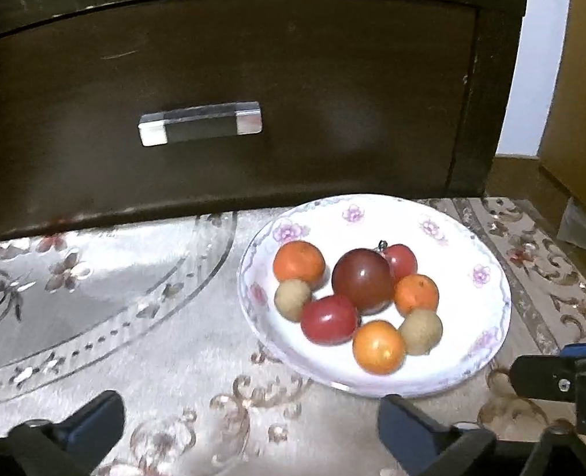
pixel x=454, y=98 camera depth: 344 millimetres
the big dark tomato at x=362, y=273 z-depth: 266 millimetres
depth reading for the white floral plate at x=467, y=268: 298 millimetres
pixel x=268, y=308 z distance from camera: 272 millimetres
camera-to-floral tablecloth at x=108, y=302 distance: 294 millimetres
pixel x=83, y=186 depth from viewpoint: 333 millimetres
